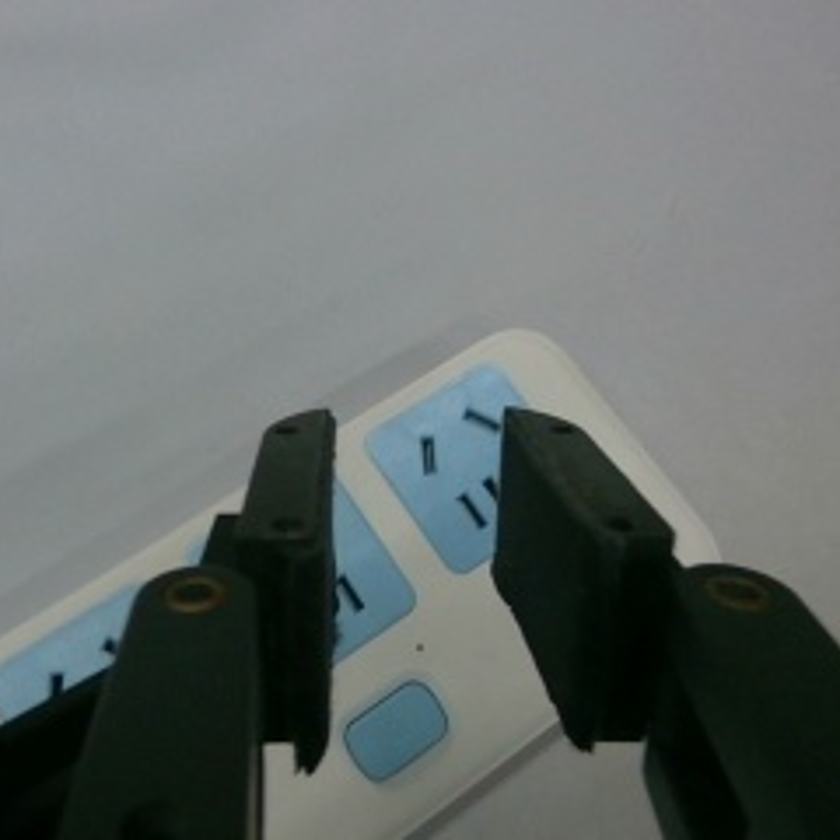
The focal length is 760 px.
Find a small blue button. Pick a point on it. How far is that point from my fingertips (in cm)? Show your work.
Where the fingertips would meet: at (422, 471), depth ≈ 11.4 cm
Small blue button: at (397, 729), depth ≈ 13.9 cm
Forward = object depth - fingertip depth = 13.9 - 11.4 = 2.5 cm
Right of the fingertips ≈ -0.2 cm
Down from the fingertips ≈ 4.9 cm
Distance = sqrt(forward^2 + right^2 + down^2) = sqrt(2.5^2 + (-0.2)^2 + 4.9^2) = 5.5 cm
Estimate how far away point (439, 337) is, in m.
0.200
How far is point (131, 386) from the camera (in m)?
0.193
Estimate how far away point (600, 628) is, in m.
0.074
